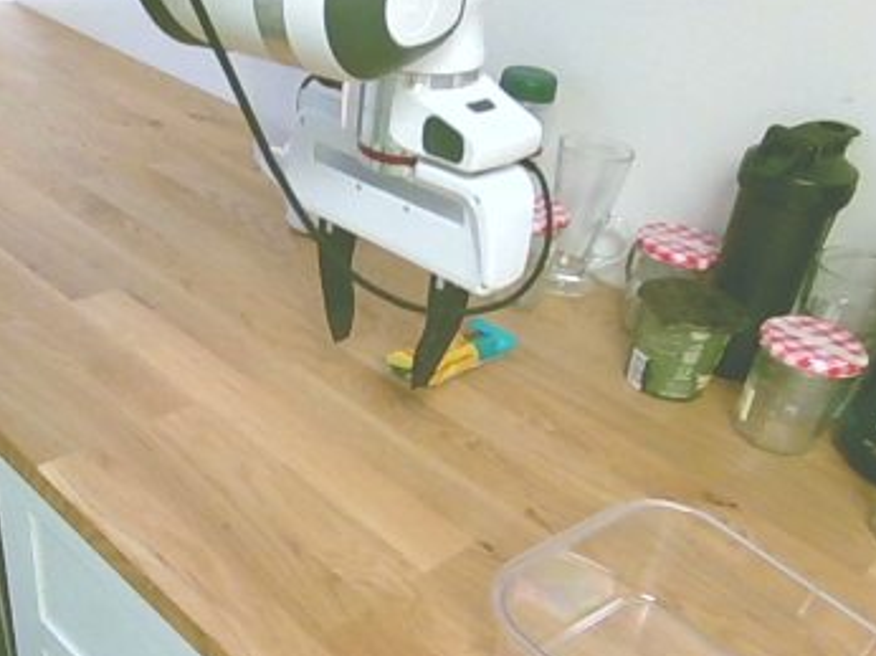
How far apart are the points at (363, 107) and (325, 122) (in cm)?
7.2
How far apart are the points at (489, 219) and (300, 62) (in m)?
0.14
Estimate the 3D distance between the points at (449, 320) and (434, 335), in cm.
1.5
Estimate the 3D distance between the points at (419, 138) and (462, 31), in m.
0.06
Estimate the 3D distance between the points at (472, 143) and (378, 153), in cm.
8.0
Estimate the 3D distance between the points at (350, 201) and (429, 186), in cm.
7.3
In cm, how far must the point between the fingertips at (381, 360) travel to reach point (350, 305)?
4.9
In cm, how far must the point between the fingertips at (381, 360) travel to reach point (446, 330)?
7.5
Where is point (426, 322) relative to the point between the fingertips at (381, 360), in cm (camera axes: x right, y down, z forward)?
2.7, -1.8, -6.8
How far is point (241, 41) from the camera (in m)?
0.53
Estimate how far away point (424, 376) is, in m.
0.70
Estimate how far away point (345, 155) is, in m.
0.67
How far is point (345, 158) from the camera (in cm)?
66.7
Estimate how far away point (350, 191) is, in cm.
67.1
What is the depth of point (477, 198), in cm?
58.2
